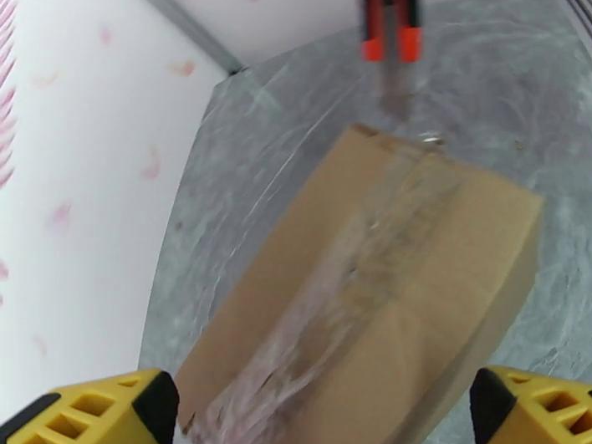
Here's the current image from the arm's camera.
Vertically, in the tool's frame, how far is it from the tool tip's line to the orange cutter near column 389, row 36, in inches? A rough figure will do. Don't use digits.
Up four inches

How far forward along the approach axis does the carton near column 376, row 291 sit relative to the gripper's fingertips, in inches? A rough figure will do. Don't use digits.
Three inches

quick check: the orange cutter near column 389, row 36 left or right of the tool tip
Right

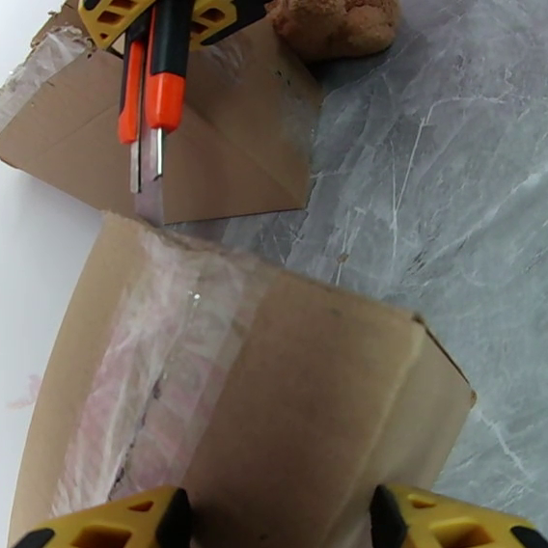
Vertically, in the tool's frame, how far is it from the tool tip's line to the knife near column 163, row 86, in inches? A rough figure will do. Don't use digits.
Up four inches

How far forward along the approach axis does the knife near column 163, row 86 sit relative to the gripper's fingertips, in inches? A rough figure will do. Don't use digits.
Three inches

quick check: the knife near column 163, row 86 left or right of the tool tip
Left

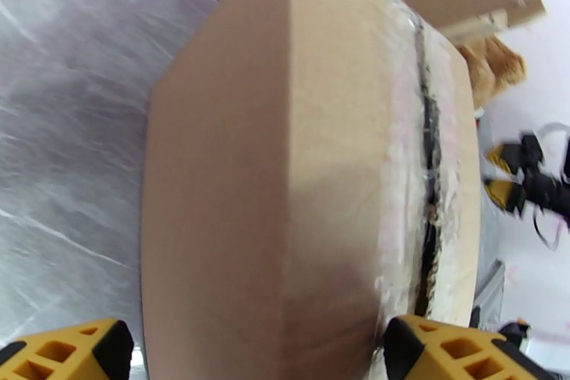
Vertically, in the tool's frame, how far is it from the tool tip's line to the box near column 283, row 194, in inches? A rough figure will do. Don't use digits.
Up two inches

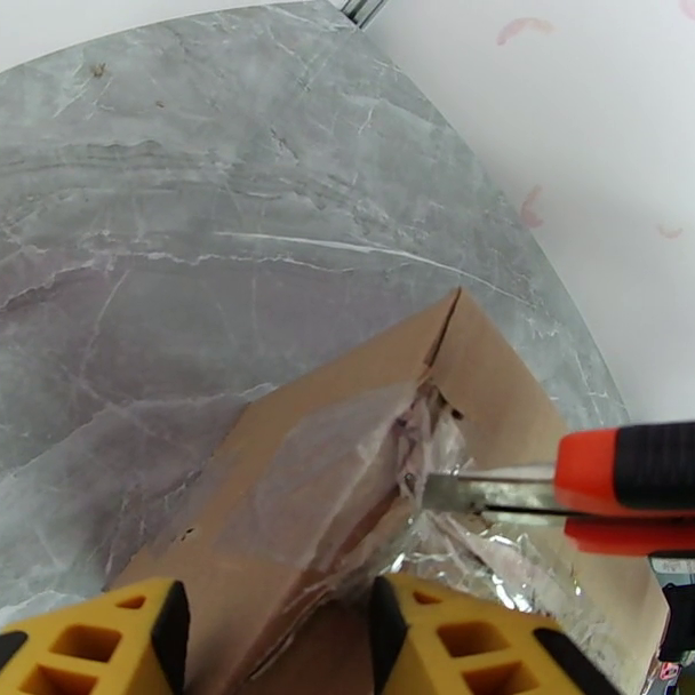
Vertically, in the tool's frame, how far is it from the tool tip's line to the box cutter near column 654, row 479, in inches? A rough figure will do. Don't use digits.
Up two inches

